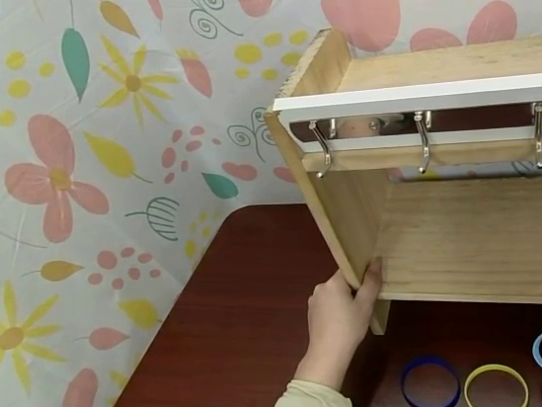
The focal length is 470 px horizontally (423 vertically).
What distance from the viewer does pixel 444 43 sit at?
18.77 inches

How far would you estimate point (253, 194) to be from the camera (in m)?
0.860

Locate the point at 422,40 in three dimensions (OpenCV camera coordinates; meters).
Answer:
(0.163, -0.199, 0.486)

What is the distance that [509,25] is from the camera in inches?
17.80

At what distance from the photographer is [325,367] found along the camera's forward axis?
0.464 metres

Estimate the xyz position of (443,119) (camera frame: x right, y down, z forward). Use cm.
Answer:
(24.0, -13.1, 62.5)

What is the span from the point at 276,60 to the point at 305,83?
0.615 ft

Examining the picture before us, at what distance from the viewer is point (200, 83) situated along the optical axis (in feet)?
2.223

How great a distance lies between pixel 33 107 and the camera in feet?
1.901

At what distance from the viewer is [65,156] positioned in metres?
0.619

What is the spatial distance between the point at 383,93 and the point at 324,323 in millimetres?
290

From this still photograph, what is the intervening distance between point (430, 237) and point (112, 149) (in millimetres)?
434

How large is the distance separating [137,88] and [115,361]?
398 mm

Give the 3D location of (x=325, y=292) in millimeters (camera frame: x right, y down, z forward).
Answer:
(59, 108, 514)

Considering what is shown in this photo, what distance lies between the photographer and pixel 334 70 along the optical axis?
0.466 metres

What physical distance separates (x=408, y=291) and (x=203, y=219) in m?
0.457

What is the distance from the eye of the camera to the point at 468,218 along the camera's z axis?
0.539 m
